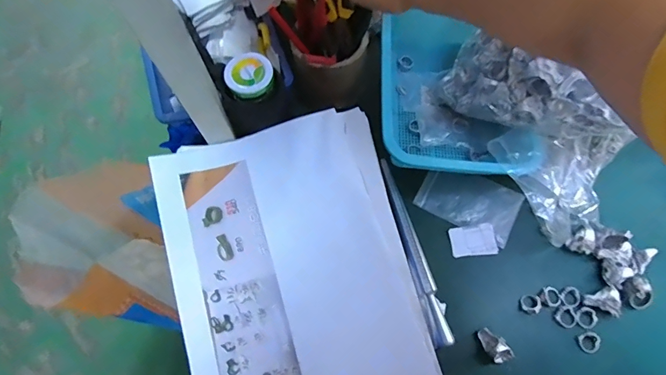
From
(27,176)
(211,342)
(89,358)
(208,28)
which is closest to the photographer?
(211,342)

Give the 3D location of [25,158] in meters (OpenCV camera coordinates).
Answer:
(-1.051, -0.100, 1.379)

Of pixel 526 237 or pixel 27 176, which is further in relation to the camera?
pixel 27 176

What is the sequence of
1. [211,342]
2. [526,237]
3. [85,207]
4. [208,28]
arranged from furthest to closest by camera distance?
[85,207] > [208,28] > [526,237] > [211,342]

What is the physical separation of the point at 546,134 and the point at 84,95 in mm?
1569

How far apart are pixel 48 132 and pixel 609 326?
167.3 centimetres

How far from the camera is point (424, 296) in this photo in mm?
470

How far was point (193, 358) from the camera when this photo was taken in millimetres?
373

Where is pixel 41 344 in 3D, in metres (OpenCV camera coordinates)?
(-0.831, 0.446, 1.153)

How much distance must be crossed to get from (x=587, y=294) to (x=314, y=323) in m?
0.33

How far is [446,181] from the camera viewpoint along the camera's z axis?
0.54m

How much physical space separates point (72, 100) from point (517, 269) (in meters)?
1.60

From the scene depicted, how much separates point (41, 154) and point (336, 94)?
128.2 cm

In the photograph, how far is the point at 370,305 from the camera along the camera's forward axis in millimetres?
379

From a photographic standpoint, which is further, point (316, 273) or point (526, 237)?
point (526, 237)

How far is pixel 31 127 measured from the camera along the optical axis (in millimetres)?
1427

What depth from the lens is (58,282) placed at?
67.2 cm

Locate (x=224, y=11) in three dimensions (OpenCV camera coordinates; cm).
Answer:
(-15.3, -24.7, 56.7)

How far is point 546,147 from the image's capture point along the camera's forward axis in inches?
18.86

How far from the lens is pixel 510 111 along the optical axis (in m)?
0.48

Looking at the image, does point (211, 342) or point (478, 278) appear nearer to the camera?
point (211, 342)

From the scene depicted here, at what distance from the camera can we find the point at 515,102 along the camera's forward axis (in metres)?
0.47

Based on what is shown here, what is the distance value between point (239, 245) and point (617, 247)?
43.9 centimetres
